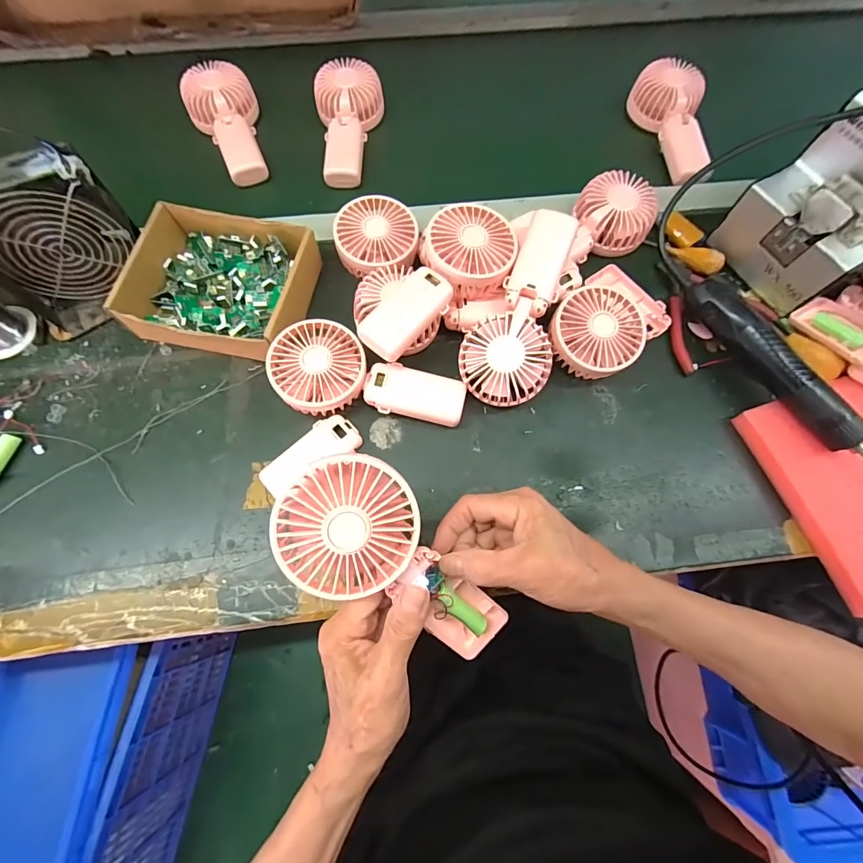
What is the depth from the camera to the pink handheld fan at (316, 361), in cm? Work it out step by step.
Edge pixels: (265, 367), (366, 367)
Actual size across the view ≈ 9.9 cm
Size in the image = 366 - 265 = 101 px
Focal length ≈ 400 px
Depth = focal length · actual size / size in the image = 400 · 9.9 / 101 = 39.2 cm
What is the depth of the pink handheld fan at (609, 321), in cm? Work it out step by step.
Edge pixels: (563, 366), (641, 288)
Actual size across the view ≈ 11.4 cm
Size in the image = √((641 - 563)² + (366 - 288)²) = 110 px
Depth = focal length · actual size / size in the image = 400 · 11.4 / 110 = 41.5 cm
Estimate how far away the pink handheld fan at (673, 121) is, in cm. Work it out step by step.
Edge pixels: (673, 58), (673, 184)
Actual size across the view ≈ 16.2 cm
Size in the image = 184 - 58 = 126 px
Depth = focal length · actual size / size in the image = 400 · 16.2 / 126 = 51.4 cm
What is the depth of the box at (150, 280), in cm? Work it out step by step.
Edge pixels: (122, 268), (311, 301)
Actual size across the view ≈ 20.0 cm
Size in the image = √((311 - 122)² + (301 - 268)²) = 192 px
Depth = focal length · actual size / size in the image = 400 · 20.0 / 192 = 41.7 cm
